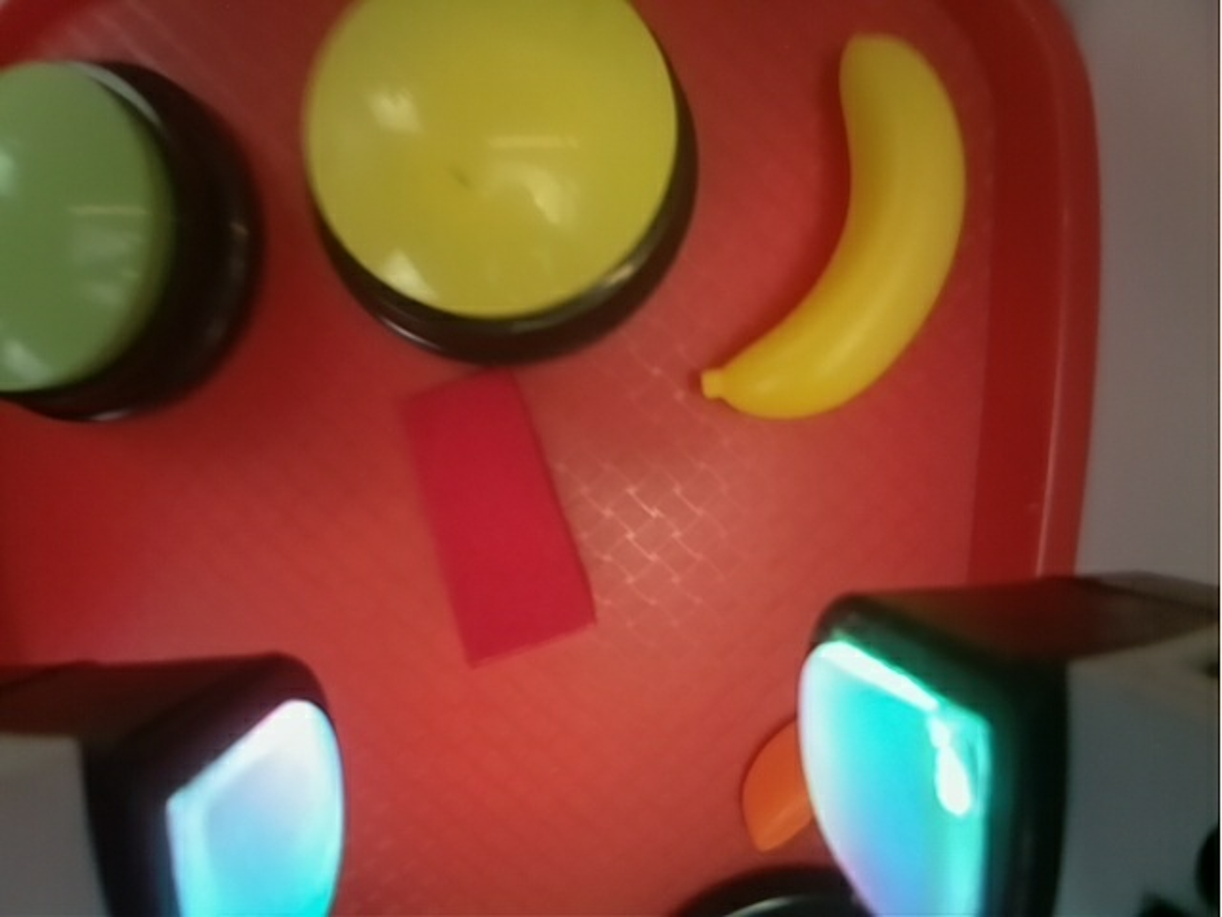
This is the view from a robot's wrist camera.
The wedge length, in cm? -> 6.5
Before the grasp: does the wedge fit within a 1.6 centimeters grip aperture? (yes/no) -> no
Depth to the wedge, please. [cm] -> 14.9
